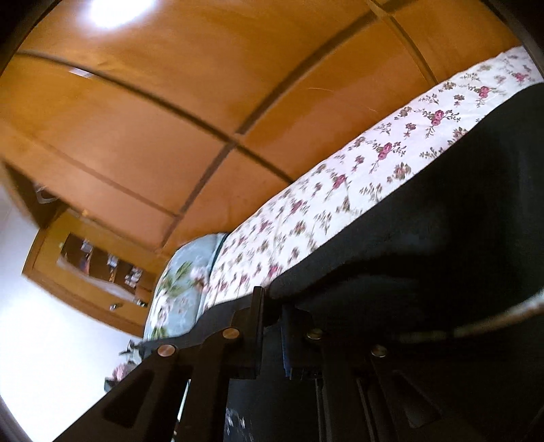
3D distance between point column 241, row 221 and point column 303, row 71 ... 46.5 centimeters.
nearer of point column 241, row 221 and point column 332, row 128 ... Point column 332, row 128.
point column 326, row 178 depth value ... 35.0 centimeters.
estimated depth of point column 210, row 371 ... 5.4 centimeters.
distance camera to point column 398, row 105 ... 26.4 centimeters.
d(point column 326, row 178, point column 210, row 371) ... 35.0 centimeters.
